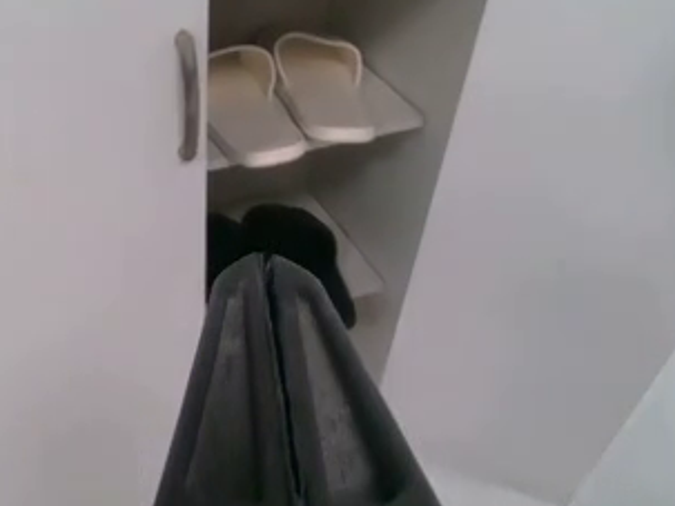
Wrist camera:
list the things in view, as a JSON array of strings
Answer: ["white cabinet", "cabinet handle", "shelves", "pale slippers", "black footwear", "gripper fingers"]
Assess if the spot at (591, 61) is at a larger distance from the camera than the black slippers at pixel (290, 237).
Answer: Nope
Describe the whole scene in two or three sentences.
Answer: The view looks into a white cabinet, with a panel that has a curved handle on the left and a plain white surface on the right. A pair of pale slippers sits on the upper shelf, and dark footwear sits on the lower one. Dark gripper fingers come up from the bottom of the frame, partly covering the dark footwear.
Tell me how far it is between the spot at (168, 92) and the black slippers at pixel (290, 237).
Answer: The distance of the spot at (168, 92) from the black slippers at pixel (290, 237) is about 312 mm.
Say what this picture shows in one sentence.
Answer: A dark two-fingered gripper points at an open white cabinet with pale slippers on one shelf and dark footwear on the shelf below.
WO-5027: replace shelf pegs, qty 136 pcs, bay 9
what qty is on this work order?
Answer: 136 pcs
